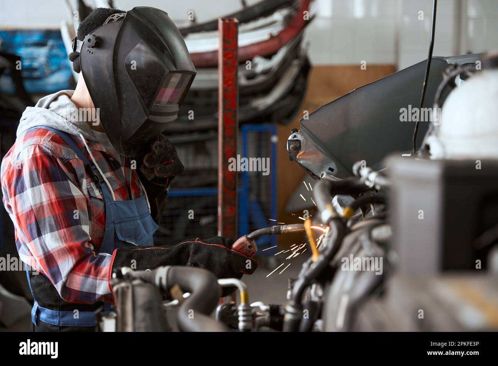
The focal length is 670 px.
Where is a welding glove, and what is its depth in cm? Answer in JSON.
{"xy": [190, 256], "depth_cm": 143.8}
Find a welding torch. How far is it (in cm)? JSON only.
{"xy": [273, 230], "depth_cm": 147.9}
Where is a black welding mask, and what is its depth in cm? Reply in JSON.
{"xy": [136, 75], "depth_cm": 154.9}
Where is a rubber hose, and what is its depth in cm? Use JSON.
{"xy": [197, 299], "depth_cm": 111.2}
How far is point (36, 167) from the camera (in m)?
1.461
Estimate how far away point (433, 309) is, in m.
0.838
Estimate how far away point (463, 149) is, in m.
1.023
